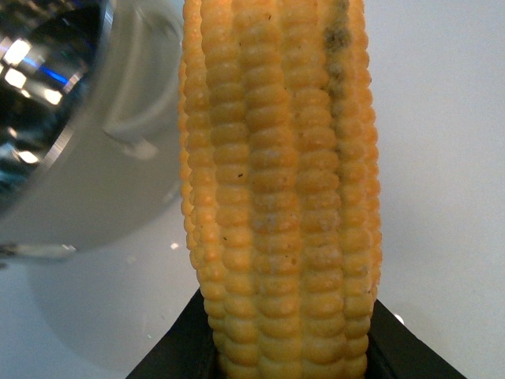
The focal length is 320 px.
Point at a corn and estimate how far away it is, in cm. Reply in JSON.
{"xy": [279, 189], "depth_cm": 6.2}
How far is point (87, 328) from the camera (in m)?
0.285
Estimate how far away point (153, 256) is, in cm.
28.2
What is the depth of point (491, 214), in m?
0.225
